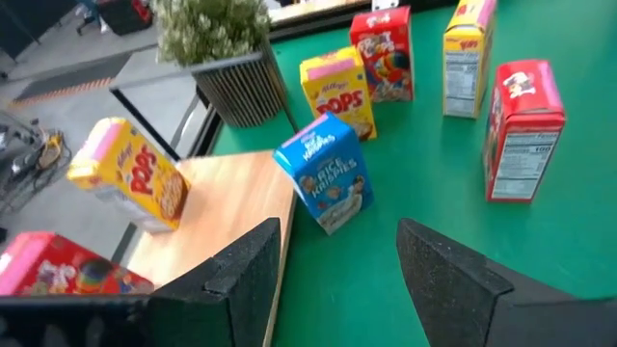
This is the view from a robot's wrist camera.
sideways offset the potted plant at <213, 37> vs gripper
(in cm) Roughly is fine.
14 cm left
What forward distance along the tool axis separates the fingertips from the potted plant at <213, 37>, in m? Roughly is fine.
roughly 0.35 m
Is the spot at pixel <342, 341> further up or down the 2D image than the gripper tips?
down
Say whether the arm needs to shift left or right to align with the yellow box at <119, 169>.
left
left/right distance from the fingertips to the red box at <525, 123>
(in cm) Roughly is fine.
16 cm right
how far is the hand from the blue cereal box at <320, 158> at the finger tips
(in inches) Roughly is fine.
roughly 7 in
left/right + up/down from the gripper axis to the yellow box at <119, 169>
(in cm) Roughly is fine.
20 cm left, 4 cm down
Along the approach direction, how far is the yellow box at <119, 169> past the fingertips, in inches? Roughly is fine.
roughly 8 in
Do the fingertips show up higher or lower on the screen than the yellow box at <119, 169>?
lower
